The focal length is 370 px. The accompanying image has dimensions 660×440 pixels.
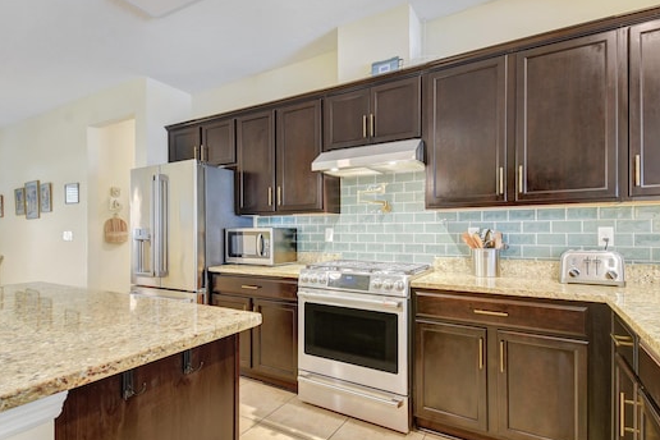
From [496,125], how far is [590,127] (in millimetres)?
455

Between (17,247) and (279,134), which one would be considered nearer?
(279,134)

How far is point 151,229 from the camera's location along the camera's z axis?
10.3 ft

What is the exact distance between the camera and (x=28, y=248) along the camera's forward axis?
477cm

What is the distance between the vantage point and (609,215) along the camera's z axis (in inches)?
91.2

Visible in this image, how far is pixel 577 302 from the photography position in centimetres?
188

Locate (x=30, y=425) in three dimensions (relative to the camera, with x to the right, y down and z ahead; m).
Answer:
(-0.61, 0.42, 0.69)

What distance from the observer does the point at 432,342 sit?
219cm

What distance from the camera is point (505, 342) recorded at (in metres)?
2.01

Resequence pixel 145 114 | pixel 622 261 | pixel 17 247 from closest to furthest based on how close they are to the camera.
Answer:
pixel 622 261 → pixel 145 114 → pixel 17 247

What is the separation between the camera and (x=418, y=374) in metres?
2.23

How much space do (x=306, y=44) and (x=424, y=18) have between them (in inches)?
37.6

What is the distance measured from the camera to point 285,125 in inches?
122

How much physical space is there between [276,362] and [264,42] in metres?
2.61

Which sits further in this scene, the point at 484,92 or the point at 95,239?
the point at 95,239

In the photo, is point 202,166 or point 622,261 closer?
point 622,261

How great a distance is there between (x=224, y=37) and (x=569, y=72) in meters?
2.44

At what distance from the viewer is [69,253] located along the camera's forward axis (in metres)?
4.20

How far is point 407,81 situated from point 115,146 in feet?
12.4

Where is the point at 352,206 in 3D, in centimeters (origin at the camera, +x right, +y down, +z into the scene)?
(18, -11, 314)

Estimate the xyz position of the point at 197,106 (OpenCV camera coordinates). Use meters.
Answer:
(-1.53, -1.29, 4.12)

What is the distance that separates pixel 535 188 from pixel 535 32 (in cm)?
112

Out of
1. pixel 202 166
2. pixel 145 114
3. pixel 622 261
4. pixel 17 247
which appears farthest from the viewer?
pixel 17 247
